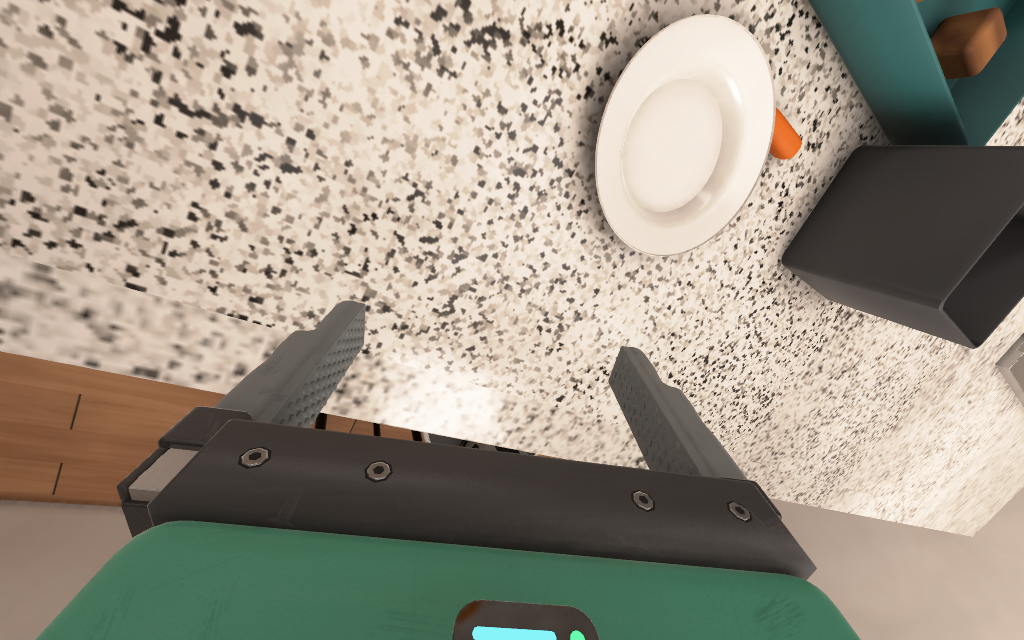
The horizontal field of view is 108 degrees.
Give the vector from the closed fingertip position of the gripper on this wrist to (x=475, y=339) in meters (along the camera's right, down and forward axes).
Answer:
(-0.022, 0.005, 0.139)

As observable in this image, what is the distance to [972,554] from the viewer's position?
1523mm

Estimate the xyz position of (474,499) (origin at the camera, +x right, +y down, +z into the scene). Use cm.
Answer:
(-0.7, 3.1, 6.5)

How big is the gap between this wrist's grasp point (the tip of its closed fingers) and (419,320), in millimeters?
131

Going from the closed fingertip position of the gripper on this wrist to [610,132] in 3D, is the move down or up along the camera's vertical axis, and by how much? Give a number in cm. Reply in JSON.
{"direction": "up", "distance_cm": 13.7}

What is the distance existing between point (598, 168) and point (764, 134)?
5.91 inches

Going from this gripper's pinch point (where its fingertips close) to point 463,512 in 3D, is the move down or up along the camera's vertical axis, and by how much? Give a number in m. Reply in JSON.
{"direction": "down", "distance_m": 0.022}

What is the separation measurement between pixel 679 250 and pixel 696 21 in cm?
15.3

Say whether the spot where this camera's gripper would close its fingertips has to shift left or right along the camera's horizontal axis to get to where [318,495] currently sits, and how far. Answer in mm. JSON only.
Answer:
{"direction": "left", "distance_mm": 24}

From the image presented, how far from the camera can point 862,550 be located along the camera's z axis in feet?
5.83

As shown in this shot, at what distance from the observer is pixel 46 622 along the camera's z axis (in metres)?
0.95

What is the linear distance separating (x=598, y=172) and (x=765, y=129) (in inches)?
5.92

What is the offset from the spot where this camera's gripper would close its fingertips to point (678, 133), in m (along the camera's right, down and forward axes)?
(0.135, -0.154, 0.121)

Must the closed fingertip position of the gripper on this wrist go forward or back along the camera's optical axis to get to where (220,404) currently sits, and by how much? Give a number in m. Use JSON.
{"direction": "back", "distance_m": 0.075}

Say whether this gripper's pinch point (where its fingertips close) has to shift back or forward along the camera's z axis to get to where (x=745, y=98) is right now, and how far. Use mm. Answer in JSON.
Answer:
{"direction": "forward", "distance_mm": 114}

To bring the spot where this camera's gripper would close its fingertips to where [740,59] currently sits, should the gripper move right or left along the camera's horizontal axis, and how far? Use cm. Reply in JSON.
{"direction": "right", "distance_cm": 16.8}

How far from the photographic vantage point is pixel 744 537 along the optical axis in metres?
0.07

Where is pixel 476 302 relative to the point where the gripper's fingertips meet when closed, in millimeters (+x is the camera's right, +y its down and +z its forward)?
(-20, -24, 126)

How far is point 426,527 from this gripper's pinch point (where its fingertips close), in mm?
108

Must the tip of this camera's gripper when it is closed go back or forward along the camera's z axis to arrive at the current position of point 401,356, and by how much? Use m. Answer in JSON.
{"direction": "forward", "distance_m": 0.122}
